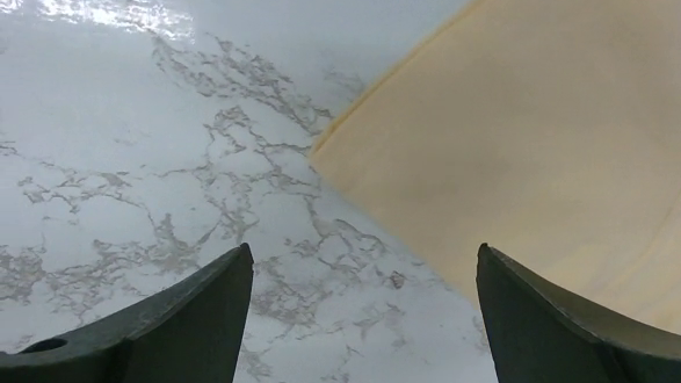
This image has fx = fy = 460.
To reach the cream-yellow t-shirt at (580, 141), the hand has to go right.
In the gripper's forward direction, the gap from the tips to the cream-yellow t-shirt at (580, 141) measures 8.5 cm.
